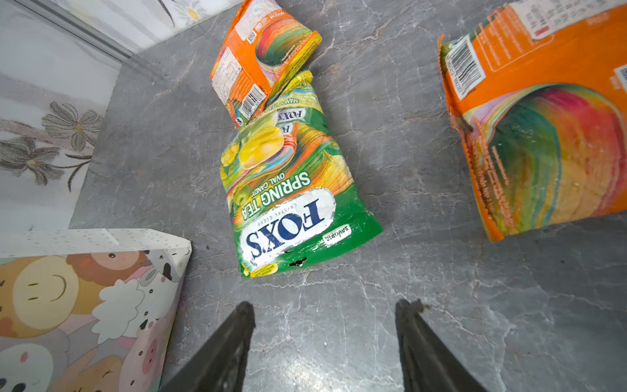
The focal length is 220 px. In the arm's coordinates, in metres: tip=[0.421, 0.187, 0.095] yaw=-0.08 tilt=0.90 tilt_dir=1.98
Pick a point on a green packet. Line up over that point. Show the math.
Green packet: at (301, 218)
Where the gripper would land: (375, 292)
Gap right in the picture ≈ -0.044 m
Gap up in the picture ≈ 0.050 m
Picture right, in the arm's axes = (cos(yaw), sin(yaw)) = (cos(-0.08), sin(-0.08)) = (0.997, -0.080)
Picture up, in the arm's axes = (-sin(yaw), cos(yaw)) = (0.080, 0.997)
Move = gap right × picture right + gap up × picture up = -0.044 × (0.997, -0.080) + 0.050 × (0.080, 0.997) = (-0.040, 0.053) m
New position = tip + move = (0.421, 0.187) + (-0.040, 0.053) = (0.381, 0.240) m
Length of the move = √((-0.040)² + 0.053²) = 0.066 m
Already lined up (within 0.02 m)? 0.066 ≥ 0.02, so no
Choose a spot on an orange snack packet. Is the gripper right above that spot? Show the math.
Orange snack packet: at (268, 45)
Where the gripper would land: (375, 292)
Gap right in the picture ≈ -0.085 m
Gap up in the picture ≈ 0.224 m
Picture right, in the arm's axes = (cos(yaw), sin(yaw)) = (cos(-0.08), sin(-0.08)) = (0.997, -0.080)
Picture up, in the arm's axes = (-sin(yaw), cos(yaw)) = (0.080, 0.997)
Move = gap right × picture right + gap up × picture up = -0.085 × (0.997, -0.080) + 0.224 × (0.080, 0.997) = (-0.067, 0.230) m
New position = tip + move = (0.421, 0.187) + (-0.067, 0.230) = (0.354, 0.417) m
Length of the move = √((-0.067)² + 0.230²) = 0.240 m
Lined up (within 0.02 m)? 0.240 ≥ 0.02, so no
